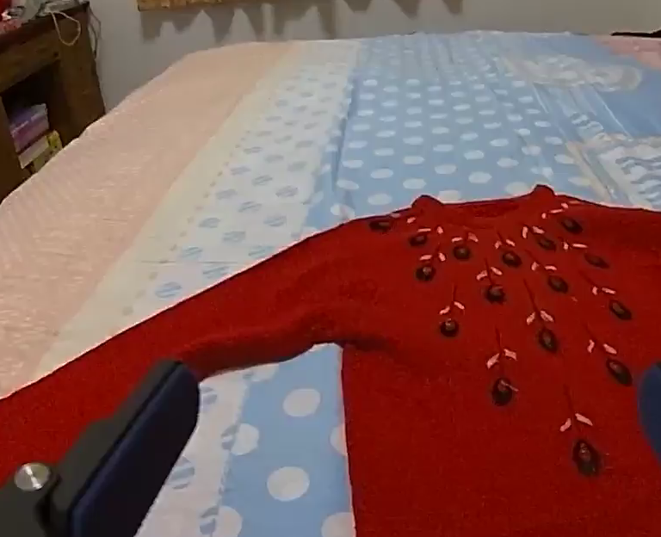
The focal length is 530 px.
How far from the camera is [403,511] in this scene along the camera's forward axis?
32.4 centimetres

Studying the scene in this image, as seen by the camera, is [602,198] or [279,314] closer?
[279,314]

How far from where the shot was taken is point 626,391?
35.9 cm

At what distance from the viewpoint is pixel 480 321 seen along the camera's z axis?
454 millimetres

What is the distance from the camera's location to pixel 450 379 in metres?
0.406

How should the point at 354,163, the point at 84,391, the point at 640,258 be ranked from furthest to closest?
1. the point at 354,163
2. the point at 640,258
3. the point at 84,391

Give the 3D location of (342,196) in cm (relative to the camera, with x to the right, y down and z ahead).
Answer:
(1.4, -9.2, 67.7)

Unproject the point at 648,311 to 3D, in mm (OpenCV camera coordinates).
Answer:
(290, 46, 422)

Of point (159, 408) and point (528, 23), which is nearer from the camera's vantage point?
point (159, 408)

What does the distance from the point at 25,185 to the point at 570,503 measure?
93.9cm

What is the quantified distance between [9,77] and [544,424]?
2.239 metres

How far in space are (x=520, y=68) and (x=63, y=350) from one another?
1.084m

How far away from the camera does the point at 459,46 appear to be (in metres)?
1.351

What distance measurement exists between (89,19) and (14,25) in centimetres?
54.4

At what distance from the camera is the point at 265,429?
1.305ft

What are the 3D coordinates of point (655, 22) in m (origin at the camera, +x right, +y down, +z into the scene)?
(1.472, -1.121, 1.889)

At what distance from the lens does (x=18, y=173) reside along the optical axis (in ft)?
5.927

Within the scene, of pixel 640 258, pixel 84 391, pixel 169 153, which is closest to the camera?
pixel 84 391

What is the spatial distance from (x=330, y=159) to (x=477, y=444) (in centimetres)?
50.7

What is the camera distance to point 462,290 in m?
0.494

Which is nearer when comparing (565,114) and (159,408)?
(159,408)

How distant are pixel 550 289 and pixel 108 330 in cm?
43.9

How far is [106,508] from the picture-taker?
0.248 feet
